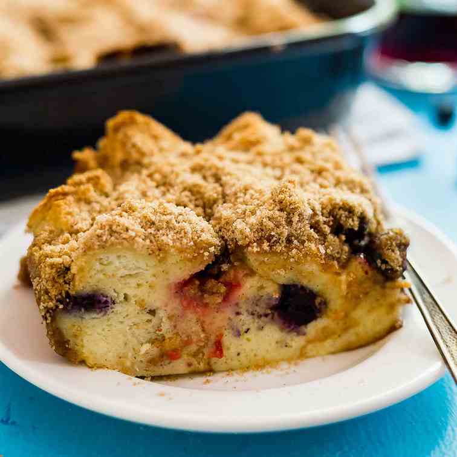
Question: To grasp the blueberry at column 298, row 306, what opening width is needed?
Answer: Roughly 1.4 cm.

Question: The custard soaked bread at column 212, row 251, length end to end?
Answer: Roughly 10.4 cm.

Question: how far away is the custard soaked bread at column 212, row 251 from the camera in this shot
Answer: Roughly 27.6 cm.

